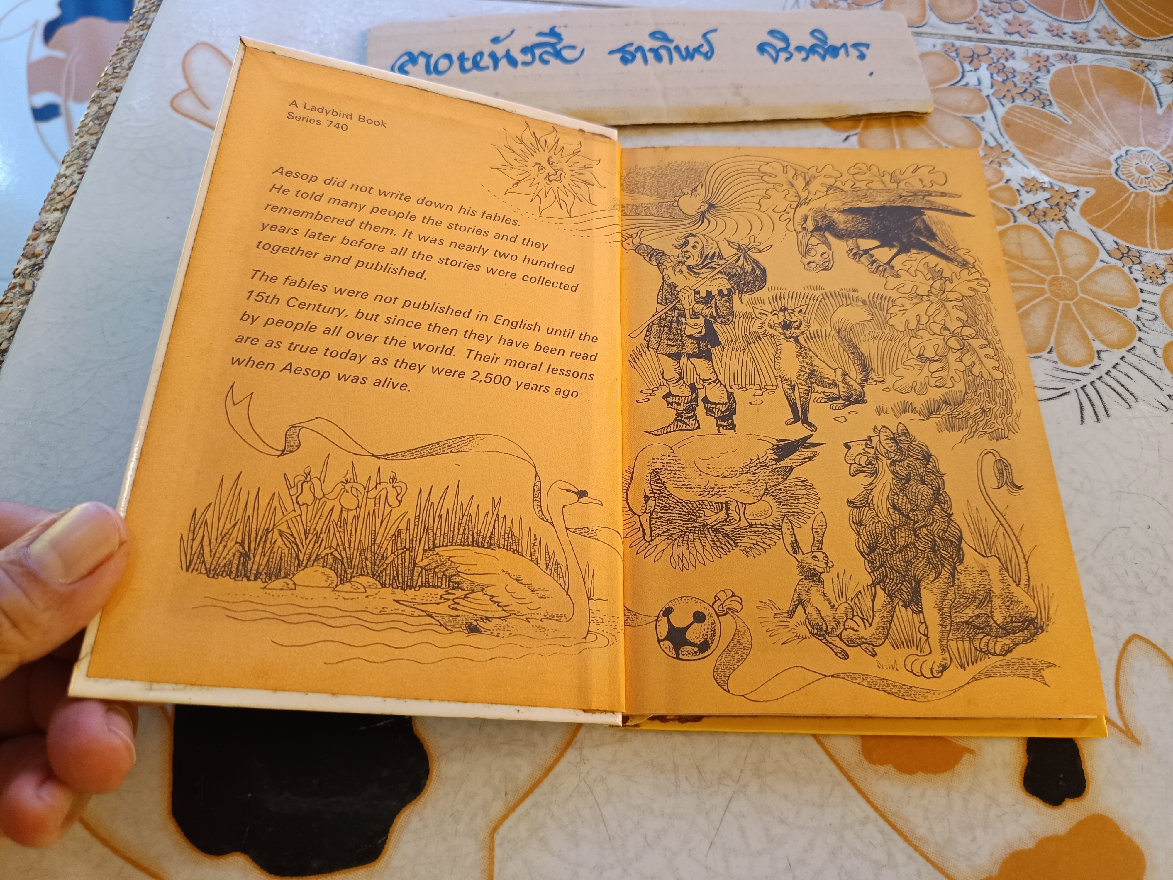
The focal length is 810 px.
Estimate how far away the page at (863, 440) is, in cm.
22.9
